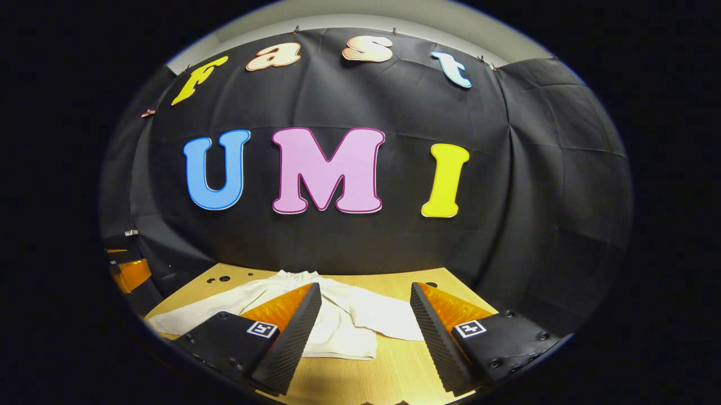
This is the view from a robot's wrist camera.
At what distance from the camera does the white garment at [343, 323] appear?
~38.5 cm
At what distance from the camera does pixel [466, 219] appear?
~65.8 cm
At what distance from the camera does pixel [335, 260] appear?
~65.9 cm
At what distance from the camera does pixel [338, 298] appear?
~50.5 cm
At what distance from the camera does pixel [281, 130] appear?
~49.0 cm
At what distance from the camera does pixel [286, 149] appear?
~50.5 cm
